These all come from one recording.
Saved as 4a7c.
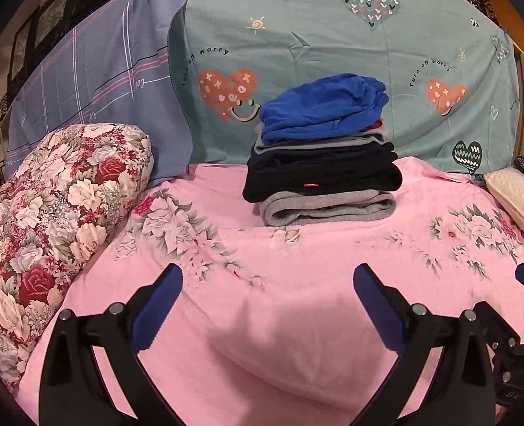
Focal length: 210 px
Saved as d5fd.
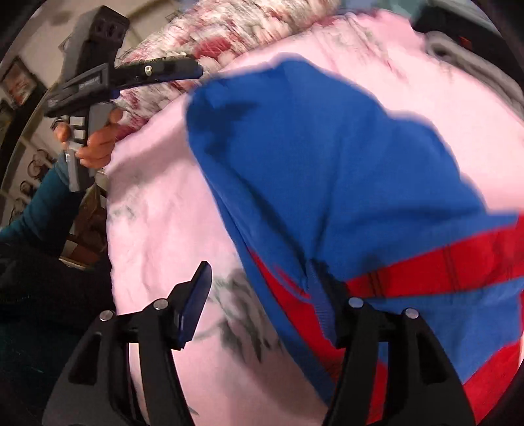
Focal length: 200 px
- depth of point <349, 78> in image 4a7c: 31 cm.
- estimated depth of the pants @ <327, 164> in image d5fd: 14 cm.
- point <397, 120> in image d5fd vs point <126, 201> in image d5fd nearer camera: Point <397, 120> in image d5fd.
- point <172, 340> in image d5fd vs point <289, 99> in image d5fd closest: Point <172, 340> in image d5fd.
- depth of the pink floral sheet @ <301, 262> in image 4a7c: 28 cm.
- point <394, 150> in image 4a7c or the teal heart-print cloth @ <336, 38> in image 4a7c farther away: Point <394, 150> in image 4a7c.
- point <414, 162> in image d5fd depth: 12 cm.
